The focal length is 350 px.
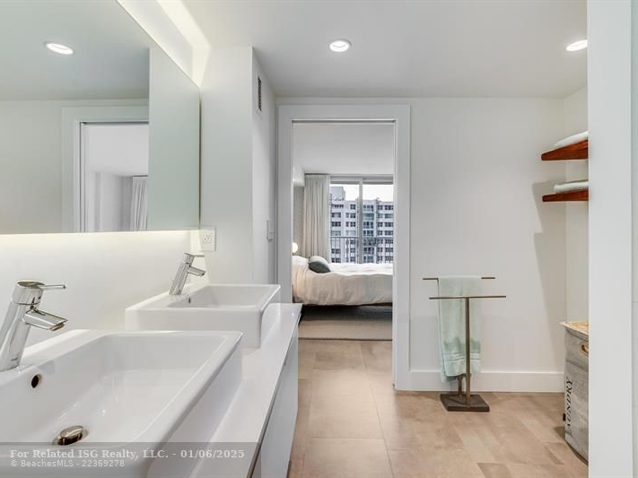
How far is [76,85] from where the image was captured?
1.08 m

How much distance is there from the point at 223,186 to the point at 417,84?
154 centimetres

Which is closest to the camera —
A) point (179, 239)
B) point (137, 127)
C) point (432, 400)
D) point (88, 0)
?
point (88, 0)

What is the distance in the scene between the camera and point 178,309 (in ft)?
3.99

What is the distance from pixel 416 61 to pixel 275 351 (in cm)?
185

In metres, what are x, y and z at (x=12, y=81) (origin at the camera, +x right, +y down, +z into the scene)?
(-0.77, -0.40, 0.87)

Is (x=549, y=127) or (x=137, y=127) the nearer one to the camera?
(x=137, y=127)

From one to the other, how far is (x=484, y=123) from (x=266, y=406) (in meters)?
2.64

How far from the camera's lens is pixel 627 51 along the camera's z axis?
97cm

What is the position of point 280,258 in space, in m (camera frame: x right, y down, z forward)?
(-0.30, 0.15, 2.69)

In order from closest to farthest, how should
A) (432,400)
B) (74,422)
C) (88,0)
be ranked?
1. (74,422)
2. (88,0)
3. (432,400)

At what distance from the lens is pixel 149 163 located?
1.47 metres

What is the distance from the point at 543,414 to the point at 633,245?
194 centimetres

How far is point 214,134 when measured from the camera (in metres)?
1.92

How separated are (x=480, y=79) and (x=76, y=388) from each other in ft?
8.75

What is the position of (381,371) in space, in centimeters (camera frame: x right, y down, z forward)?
(55, 116, 302)

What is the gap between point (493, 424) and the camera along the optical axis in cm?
223

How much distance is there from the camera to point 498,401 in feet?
8.34

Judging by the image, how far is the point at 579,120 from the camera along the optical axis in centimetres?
249

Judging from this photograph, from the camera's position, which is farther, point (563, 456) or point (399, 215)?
point (399, 215)

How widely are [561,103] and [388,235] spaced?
4388mm

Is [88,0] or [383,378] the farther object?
[383,378]

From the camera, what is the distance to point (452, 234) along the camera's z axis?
2.68 metres
